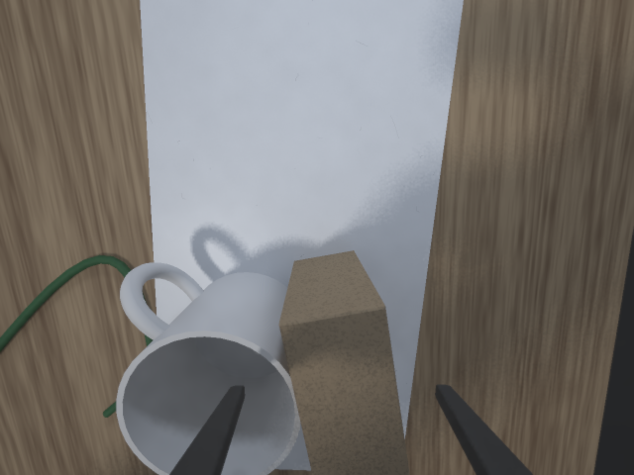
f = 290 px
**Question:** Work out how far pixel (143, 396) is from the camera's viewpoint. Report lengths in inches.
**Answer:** Looks like 6.3 in.

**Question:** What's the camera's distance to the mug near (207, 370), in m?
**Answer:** It's about 0.222 m away.

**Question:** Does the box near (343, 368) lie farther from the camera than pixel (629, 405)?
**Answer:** No

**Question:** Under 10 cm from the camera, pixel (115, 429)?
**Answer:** No

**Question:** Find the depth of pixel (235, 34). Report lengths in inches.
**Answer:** Close to 7.4 in.

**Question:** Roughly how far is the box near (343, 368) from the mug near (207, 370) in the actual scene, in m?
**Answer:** roughly 0.143 m

